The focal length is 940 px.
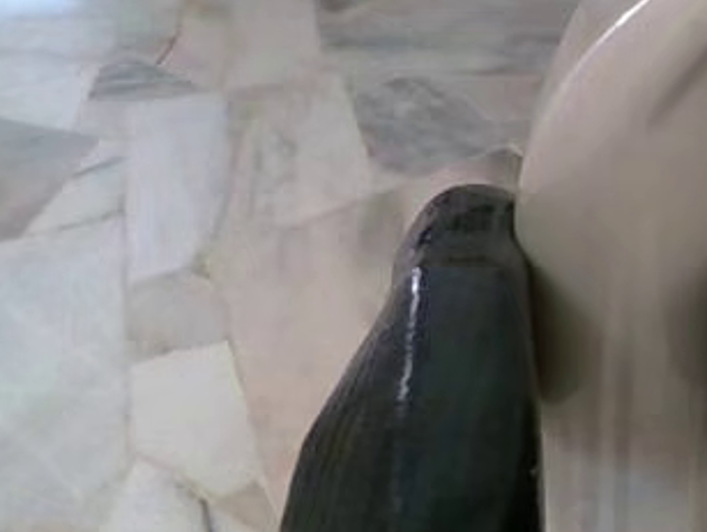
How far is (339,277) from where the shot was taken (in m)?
1.078

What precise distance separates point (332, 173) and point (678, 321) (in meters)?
1.132

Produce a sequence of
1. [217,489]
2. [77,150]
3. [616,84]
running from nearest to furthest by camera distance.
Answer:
[616,84]
[217,489]
[77,150]

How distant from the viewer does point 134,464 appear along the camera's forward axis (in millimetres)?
943

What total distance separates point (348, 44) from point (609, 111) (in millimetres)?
1381

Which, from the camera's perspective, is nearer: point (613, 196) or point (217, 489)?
point (613, 196)

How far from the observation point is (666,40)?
62 mm

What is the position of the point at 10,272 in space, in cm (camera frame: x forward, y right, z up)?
(114.9, -38.7, -0.5)

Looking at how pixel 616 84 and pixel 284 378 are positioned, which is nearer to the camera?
pixel 616 84

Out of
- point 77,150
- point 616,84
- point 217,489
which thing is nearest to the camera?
point 616,84

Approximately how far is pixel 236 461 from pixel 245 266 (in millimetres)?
261

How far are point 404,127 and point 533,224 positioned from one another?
47.00 inches

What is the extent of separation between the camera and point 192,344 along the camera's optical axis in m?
1.038

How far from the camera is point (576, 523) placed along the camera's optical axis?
0.108 m

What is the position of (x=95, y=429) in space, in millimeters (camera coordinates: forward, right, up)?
(977, -247, -159)

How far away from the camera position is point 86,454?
3.149ft

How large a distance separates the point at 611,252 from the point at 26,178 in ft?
4.188

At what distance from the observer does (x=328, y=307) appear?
104.9 cm

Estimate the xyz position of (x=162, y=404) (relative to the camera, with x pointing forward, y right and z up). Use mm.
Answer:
(988, -187, -137)

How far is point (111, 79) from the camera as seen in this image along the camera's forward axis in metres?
1.409

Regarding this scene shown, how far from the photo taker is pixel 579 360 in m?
0.087
